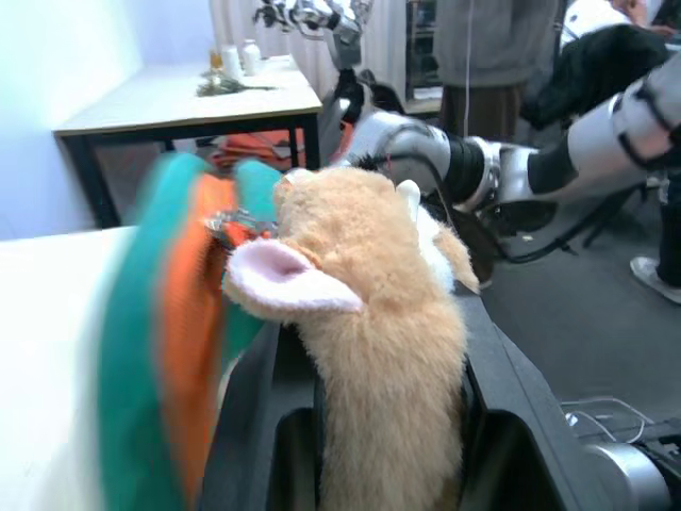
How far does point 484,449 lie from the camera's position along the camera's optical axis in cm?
6.2

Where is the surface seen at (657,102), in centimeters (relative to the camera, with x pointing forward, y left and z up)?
(27.8, -21.2, 10.4)

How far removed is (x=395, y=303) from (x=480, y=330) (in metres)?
0.02

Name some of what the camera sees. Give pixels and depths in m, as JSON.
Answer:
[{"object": "charm", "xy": [374, 320], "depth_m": 0.064}]

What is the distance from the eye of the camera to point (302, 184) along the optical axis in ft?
0.29

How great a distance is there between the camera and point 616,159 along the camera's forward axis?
0.31 meters

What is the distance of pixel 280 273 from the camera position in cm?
6.9

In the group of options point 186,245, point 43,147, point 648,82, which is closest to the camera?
point 186,245

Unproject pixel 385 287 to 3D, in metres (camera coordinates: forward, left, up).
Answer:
(0.066, -0.007, -0.005)

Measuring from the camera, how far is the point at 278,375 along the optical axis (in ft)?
0.20

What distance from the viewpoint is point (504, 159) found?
0.37m

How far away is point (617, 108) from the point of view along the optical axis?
0.30 m

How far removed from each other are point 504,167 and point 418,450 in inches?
13.85

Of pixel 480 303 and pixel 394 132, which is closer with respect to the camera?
pixel 480 303

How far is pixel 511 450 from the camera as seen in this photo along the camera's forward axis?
0.197 ft

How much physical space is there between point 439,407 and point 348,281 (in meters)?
0.02

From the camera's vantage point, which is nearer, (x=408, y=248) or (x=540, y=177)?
(x=408, y=248)
